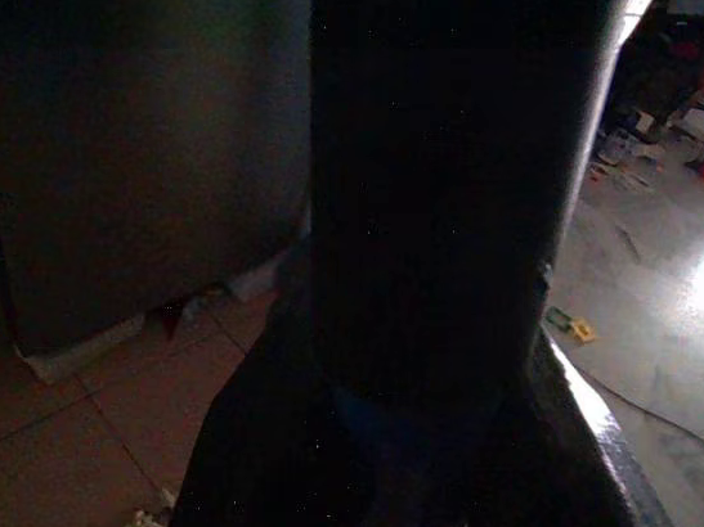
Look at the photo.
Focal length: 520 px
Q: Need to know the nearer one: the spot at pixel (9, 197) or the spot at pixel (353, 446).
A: The spot at pixel (353, 446)
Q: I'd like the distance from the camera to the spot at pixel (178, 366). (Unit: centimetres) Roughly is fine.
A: 98 centimetres
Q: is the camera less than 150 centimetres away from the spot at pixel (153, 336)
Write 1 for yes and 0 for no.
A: 1
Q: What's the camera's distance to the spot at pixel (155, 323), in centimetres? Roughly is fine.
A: 103 centimetres
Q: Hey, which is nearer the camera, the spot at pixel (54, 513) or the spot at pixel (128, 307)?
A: The spot at pixel (54, 513)
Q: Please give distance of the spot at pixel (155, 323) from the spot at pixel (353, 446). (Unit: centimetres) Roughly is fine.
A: 105 centimetres
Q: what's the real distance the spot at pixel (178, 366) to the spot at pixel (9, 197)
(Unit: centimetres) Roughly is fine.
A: 46 centimetres
